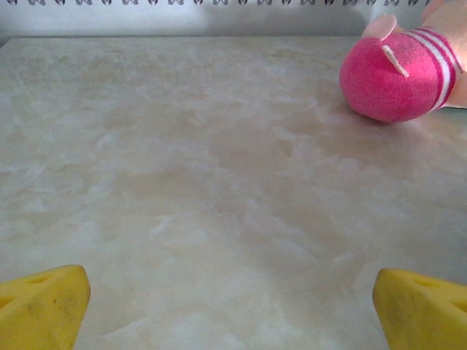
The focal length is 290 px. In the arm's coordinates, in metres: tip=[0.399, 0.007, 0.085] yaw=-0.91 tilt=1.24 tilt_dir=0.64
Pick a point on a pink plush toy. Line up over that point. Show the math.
Pink plush toy: at (399, 74)
Spot straight below the gripper: (224, 343)
Error right in the picture ≈ 0.131 m
Error up in the picture ≈ 0.172 m
Picture right, in the arm's axes = (cos(yaw), sin(yaw)) = (cos(-0.91), sin(-0.91)) = (0.614, -0.790)
Picture up, in the arm's axes = (-sin(yaw), cos(yaw)) = (0.790, 0.614)
Move = error right * picture right + error up * picture up = 0.131 * (0.614, -0.790) + 0.172 * (0.790, 0.614) = (0.216, 0.002) m
New position = tip + move = (0.399, 0.007) + (0.216, 0.002) = (0.615, 0.009) m
Distance to move = sqrt(0.216^2 + 0.002^2) = 0.216 m
Lined up already (within 0.02 m)? 0.216 >= 0.02, so no
